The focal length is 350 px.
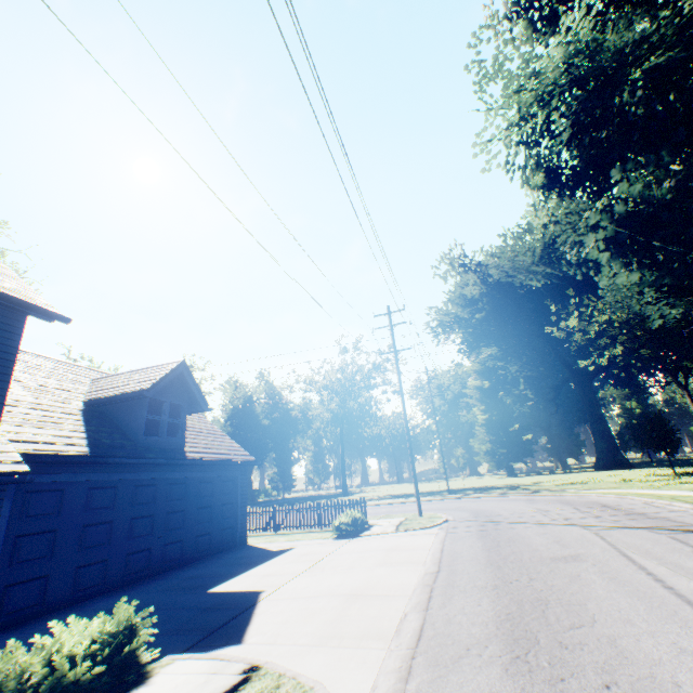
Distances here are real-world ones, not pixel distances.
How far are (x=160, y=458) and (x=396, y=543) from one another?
8303 millimetres

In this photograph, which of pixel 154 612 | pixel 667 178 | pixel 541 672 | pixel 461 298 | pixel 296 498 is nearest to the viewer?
pixel 541 672

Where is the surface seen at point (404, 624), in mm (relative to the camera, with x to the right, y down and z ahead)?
(897, 4302, 5367)

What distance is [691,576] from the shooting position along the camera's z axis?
6.14 meters

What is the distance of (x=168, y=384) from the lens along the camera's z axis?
42.2ft

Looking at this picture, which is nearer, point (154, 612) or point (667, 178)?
point (154, 612)

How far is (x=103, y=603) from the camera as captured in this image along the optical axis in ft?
27.1

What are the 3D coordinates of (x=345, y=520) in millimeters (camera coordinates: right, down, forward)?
(-23, 7367, 14688)

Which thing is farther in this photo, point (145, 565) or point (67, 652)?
point (145, 565)

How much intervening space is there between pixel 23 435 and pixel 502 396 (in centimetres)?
5957

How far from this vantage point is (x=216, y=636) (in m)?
5.70

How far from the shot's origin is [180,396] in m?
13.3

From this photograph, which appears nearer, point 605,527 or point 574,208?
point 605,527

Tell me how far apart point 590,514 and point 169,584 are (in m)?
14.9

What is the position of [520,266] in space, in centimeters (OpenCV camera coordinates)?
(1498, -686, 2988)

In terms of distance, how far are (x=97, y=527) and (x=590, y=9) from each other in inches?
1338

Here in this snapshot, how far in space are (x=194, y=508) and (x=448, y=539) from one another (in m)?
9.05

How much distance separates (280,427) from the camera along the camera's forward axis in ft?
244

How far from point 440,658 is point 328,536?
11.6 meters

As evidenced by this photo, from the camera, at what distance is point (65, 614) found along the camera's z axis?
773cm

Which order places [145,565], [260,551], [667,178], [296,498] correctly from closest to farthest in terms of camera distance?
[145,565], [260,551], [667,178], [296,498]

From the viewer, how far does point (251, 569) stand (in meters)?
10.3

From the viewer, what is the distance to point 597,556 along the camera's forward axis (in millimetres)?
7957
